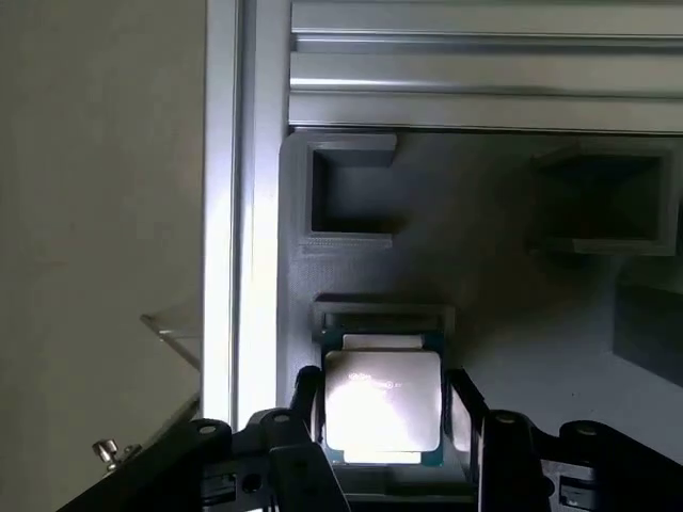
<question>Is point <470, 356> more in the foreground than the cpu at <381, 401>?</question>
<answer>No.</answer>
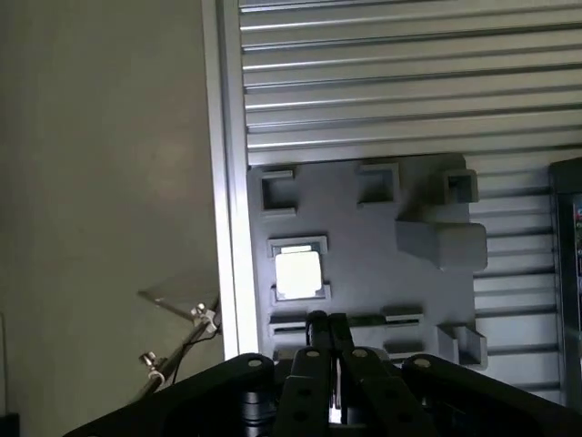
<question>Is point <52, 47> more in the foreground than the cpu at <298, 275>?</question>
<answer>No.</answer>
